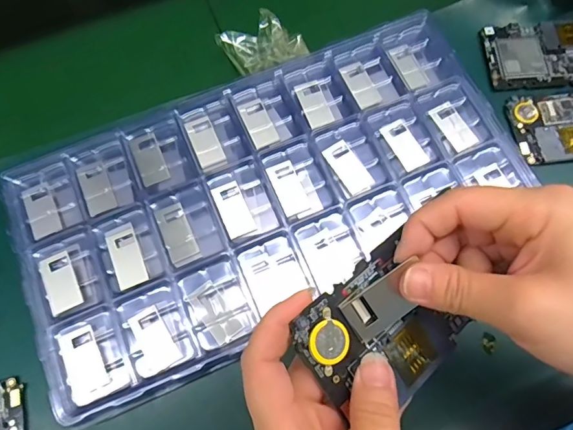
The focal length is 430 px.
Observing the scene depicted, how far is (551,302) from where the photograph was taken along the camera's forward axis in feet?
0.54

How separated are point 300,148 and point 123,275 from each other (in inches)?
6.61

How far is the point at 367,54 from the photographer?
37.9 cm

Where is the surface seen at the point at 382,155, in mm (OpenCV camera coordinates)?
(77, -48, 345)

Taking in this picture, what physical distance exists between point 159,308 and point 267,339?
0.506 feet

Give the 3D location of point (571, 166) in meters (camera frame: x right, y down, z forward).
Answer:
(0.241, -0.041, 0.363)

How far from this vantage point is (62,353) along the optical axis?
30.5 cm

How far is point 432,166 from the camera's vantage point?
0.35 m

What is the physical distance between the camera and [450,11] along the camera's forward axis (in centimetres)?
39.2

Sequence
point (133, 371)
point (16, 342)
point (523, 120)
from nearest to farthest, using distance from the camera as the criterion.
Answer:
point (133, 371)
point (16, 342)
point (523, 120)

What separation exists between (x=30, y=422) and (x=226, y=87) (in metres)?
0.30

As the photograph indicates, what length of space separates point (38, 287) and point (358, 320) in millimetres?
245

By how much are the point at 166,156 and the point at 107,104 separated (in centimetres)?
40.3

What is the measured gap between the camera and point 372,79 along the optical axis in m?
0.38

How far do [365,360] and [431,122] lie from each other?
0.23 meters

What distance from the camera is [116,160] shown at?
0.35 m

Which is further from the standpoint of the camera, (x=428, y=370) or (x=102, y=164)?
(x=102, y=164)

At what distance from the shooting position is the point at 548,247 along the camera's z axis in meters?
0.17

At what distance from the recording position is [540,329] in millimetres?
165

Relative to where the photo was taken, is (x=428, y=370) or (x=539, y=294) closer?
(x=539, y=294)

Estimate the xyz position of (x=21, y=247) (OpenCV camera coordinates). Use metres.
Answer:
(-0.200, 0.024, 0.323)

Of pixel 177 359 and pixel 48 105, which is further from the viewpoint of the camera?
pixel 48 105

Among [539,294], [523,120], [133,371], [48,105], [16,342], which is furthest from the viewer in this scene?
[48,105]
